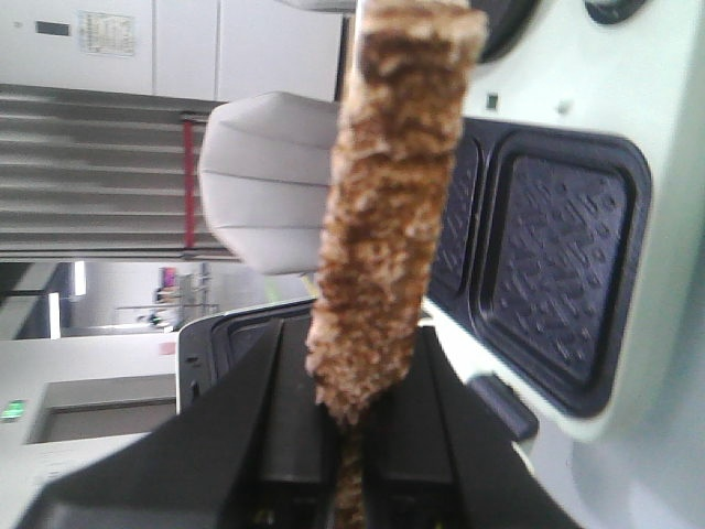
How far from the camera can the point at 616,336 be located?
0.249 m

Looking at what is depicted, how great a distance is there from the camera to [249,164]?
1.519 m

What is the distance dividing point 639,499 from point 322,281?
0.313 meters

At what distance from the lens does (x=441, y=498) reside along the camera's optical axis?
7.3cm

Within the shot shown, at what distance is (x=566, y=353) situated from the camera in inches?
11.08

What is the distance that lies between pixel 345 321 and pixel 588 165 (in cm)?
22.4

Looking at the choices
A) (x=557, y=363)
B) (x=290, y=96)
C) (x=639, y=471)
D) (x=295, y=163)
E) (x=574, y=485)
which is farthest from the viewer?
(x=295, y=163)

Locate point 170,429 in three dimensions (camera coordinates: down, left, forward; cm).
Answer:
(2.6, 2.5, 7.5)

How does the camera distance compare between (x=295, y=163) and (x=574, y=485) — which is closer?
(x=574, y=485)

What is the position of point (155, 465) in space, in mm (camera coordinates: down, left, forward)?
(28, 24, 68)

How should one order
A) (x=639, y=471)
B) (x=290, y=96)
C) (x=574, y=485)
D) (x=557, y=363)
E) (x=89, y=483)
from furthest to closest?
(x=290, y=96)
(x=574, y=485)
(x=639, y=471)
(x=557, y=363)
(x=89, y=483)

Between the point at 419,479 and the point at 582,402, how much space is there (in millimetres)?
225

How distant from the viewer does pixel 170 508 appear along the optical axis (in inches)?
2.36

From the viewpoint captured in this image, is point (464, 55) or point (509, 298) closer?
point (464, 55)

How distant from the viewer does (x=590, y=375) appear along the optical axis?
26.2cm

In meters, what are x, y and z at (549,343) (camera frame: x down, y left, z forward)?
(0.056, -0.106, 0.294)

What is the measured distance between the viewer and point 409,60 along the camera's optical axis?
64mm

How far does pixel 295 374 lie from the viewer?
3.74 inches

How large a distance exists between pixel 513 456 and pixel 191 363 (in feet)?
1.141

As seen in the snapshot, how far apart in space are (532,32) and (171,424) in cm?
29.6

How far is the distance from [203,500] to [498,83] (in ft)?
1.048

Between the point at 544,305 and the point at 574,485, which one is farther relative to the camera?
the point at 574,485

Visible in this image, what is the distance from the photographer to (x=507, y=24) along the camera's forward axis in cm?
31.0
